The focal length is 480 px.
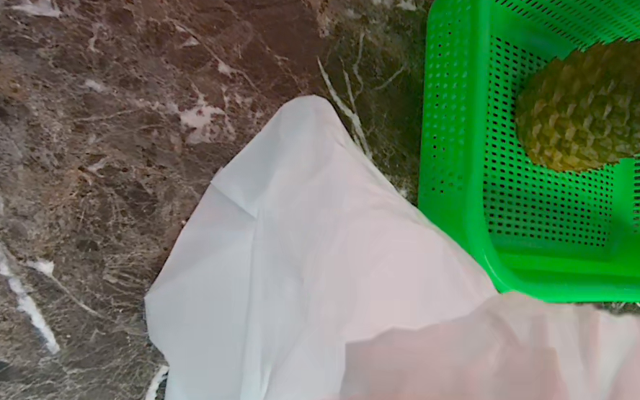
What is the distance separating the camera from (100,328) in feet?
0.907

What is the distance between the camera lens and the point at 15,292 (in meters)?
0.260

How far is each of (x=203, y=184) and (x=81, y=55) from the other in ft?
0.289

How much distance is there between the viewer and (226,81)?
32.0 cm

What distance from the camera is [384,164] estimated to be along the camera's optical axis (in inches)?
14.70

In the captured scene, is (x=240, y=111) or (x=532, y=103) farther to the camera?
(x=532, y=103)

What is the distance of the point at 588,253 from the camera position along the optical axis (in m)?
0.494

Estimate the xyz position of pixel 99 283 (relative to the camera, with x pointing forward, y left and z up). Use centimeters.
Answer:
(27.8, 11.7, -4.3)

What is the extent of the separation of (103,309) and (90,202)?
0.054 metres

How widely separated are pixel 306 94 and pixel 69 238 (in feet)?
0.547

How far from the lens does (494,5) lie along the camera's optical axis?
426 mm

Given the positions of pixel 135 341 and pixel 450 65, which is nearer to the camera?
pixel 135 341

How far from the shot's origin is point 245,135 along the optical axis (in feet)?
1.061

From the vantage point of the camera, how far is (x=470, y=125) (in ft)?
0.994

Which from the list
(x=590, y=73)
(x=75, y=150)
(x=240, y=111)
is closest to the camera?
(x=75, y=150)

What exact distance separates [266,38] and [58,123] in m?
0.132

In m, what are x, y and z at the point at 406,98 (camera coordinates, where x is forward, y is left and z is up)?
(0.388, -0.071, 0.075)

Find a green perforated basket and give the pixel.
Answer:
(600, 280)
